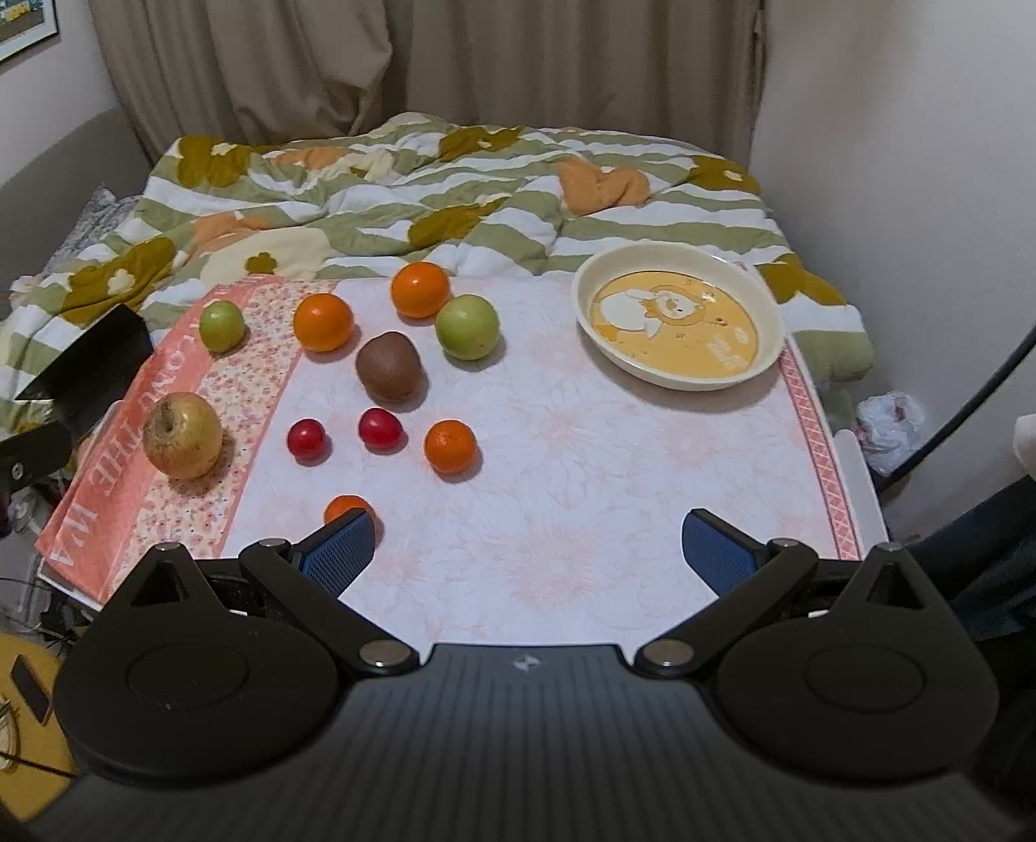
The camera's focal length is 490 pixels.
Should the camera pan left to bring the white bag @ (891, 423) to the centre of the shot?
1. no
2. yes

1

Which half, bottom or top, does the yellowish apple occupy after the frame is given a three-quarter turn clockwise?
1. top
2. bottom

2

Moving the yellowish apple only sideways to close the gap with the brown kiwi, does it go left or right?
1. right
2. left

1

If the image centre were the origin and the x-axis pointed right, would the cream bowl @ (680, 316)'s x value be positive or negative?
1. positive
2. negative

1

